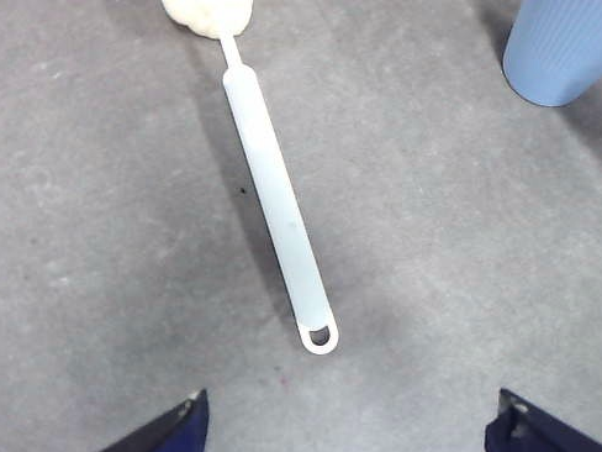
left/right shift for the cup brush at <275, 196> - 4.1 centimeters left
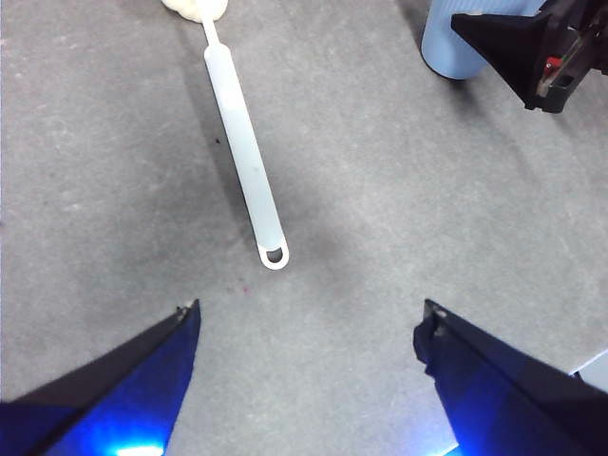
left/right shift for the brush at <242, 142> - 4.7 centimeters left
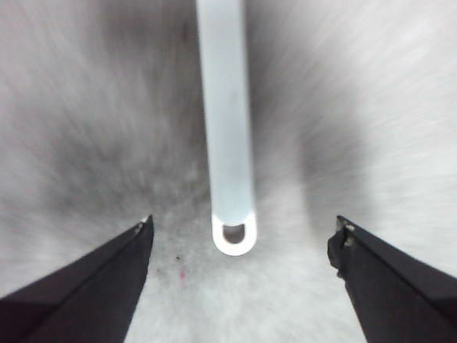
left/right shift for the handle at <223, 110> - 1.0 centimeters left
